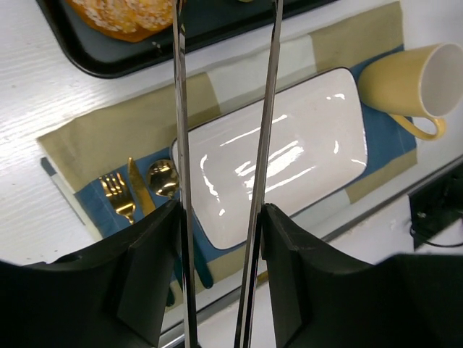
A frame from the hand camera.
A person stands in front of the camera, facing it. Which of their hands, left or right, is farther from the cup?
Answer:
Right
Stitching this image onto the right end of a panorama, would the cup sit nearer the stitch line than the far edge?
Answer:
No
